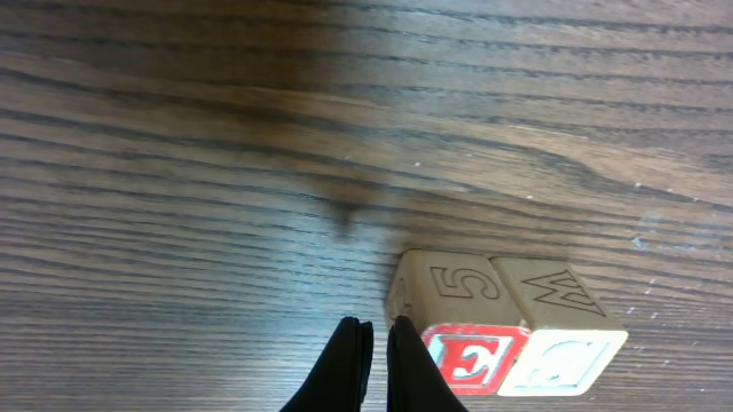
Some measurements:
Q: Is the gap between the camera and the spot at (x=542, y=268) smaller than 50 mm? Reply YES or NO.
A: NO
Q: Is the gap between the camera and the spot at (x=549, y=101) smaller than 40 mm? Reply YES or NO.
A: NO
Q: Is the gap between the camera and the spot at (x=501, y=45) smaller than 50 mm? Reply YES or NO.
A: NO
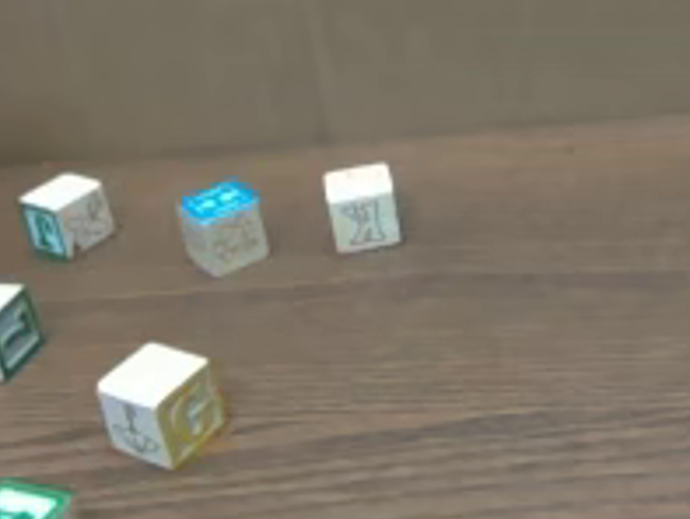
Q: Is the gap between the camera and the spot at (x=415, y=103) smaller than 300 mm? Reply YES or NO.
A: NO
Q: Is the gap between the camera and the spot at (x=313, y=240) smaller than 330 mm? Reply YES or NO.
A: NO
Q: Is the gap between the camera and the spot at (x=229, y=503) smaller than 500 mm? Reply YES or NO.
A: YES
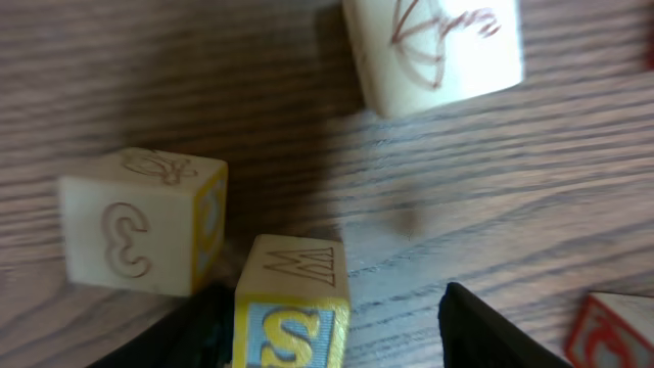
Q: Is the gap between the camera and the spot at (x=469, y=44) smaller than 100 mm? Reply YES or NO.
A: YES
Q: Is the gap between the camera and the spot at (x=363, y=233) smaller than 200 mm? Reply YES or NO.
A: YES
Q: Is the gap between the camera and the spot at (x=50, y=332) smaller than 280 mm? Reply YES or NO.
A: YES
